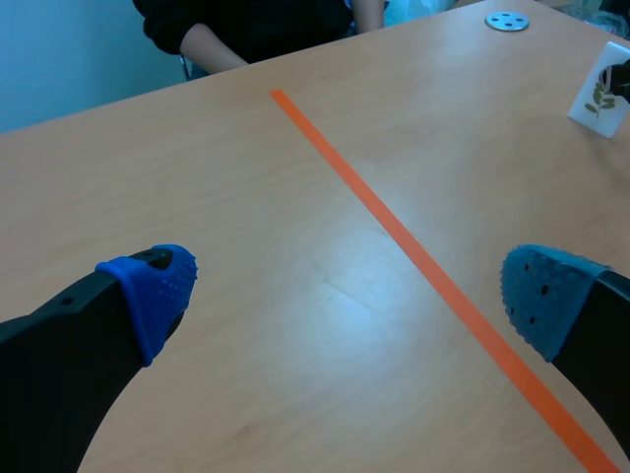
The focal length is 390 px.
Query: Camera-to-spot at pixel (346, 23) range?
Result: Approx. 0.941 m
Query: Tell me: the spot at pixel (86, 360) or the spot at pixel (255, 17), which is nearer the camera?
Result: The spot at pixel (86, 360)
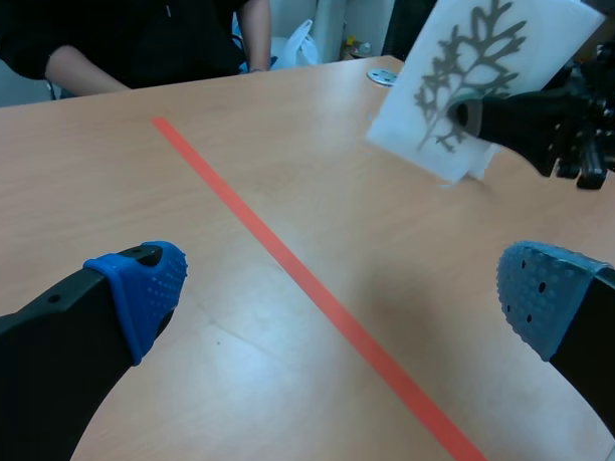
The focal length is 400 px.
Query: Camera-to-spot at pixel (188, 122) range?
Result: Approx. 0.553 m
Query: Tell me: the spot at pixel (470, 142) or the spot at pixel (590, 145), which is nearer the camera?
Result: The spot at pixel (590, 145)
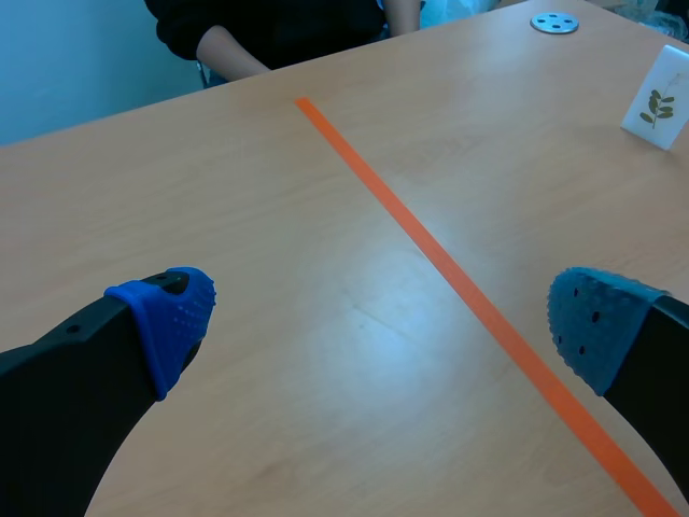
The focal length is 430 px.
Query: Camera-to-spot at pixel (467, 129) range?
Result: Approx. 0.529 m
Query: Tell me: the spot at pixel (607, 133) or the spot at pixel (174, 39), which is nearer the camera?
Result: The spot at pixel (607, 133)
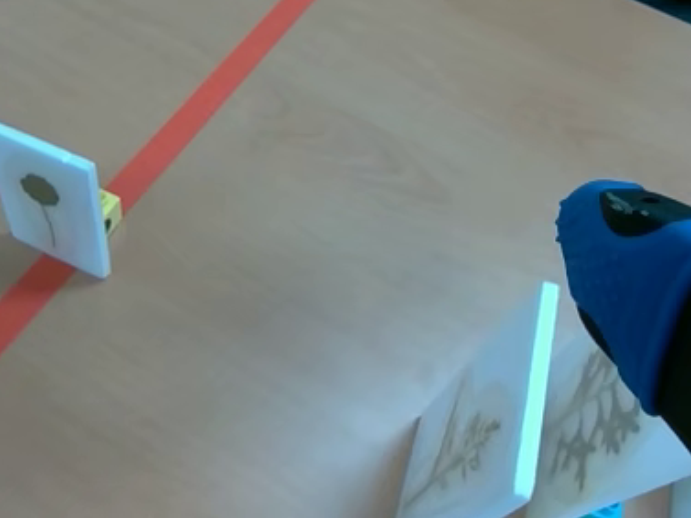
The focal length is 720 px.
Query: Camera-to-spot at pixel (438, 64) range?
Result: Approx. 0.501 m
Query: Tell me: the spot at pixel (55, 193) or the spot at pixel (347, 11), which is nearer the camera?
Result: The spot at pixel (55, 193)
